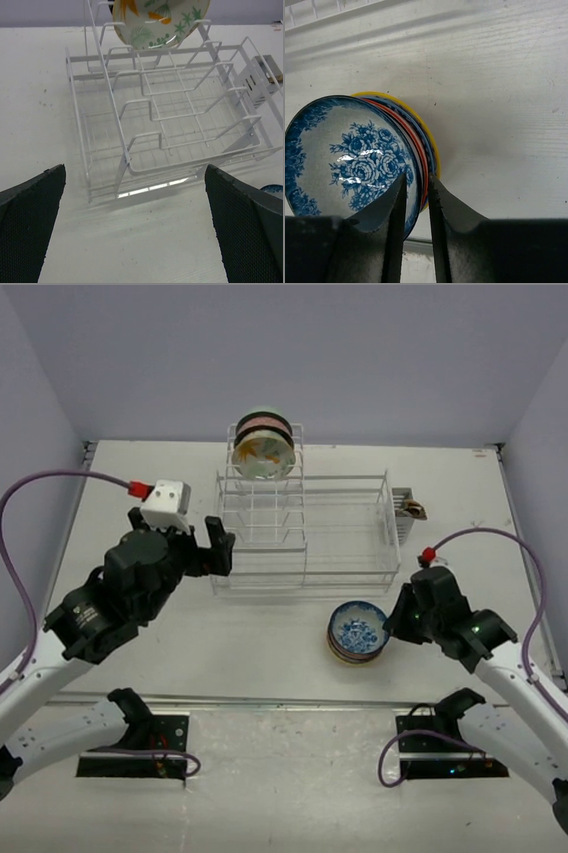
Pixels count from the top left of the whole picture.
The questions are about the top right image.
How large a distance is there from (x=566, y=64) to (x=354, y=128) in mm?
179

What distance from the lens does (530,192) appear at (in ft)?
0.73

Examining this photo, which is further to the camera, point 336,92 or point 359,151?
point 336,92

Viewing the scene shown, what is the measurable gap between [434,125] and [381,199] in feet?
0.48

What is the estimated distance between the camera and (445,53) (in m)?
0.22

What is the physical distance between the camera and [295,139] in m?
0.17

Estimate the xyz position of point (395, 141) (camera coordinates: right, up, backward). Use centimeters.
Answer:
(-2.6, 0.0, -18.7)

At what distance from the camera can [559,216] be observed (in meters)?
0.22

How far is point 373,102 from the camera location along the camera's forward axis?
159mm

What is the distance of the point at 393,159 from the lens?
0.19 m

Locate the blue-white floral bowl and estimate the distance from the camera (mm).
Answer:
[350,159], 204 mm

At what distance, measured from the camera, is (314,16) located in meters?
0.25

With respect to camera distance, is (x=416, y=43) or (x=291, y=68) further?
(x=291, y=68)

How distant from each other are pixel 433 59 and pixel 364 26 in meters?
0.08

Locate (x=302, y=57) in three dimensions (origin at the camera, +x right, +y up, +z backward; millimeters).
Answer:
(-145, 98, -266)

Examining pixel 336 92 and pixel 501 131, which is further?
pixel 336 92

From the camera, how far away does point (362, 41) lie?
23.8 centimetres

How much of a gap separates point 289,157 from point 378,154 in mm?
70
